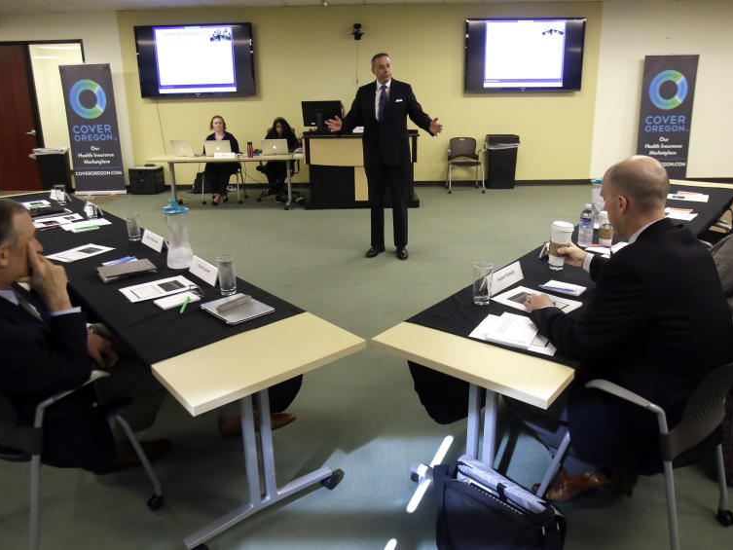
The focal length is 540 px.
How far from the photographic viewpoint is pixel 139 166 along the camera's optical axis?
8260 millimetres

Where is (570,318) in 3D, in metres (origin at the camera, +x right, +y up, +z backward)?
(0.61, -0.13, -1.61)

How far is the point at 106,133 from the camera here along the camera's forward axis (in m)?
8.02

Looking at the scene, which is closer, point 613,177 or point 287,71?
point 613,177

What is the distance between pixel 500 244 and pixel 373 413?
3.10 m

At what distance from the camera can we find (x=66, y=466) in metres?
1.63

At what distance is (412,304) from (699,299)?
2.35 meters

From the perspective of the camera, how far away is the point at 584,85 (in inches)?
314

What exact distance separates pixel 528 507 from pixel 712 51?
8606mm

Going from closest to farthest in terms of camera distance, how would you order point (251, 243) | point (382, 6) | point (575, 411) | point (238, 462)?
point (575, 411) → point (238, 462) → point (251, 243) → point (382, 6)

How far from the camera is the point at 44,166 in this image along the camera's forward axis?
795 cm

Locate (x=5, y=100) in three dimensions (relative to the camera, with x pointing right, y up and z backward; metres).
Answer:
(-5.40, 2.60, -8.16)

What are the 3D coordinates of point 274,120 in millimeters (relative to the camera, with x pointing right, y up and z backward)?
(-1357, 2293, -8070)

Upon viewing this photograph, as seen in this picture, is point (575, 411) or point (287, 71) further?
point (287, 71)

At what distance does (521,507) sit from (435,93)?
7392 mm

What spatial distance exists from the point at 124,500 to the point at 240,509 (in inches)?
18.9

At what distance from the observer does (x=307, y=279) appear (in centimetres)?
424

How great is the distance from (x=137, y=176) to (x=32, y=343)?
711cm

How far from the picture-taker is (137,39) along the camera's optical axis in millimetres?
7763

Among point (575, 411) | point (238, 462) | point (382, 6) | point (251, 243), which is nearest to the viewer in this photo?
point (575, 411)

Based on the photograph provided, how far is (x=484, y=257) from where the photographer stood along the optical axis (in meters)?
4.77

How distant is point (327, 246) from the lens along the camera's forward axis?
203 inches

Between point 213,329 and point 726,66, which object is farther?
point 726,66
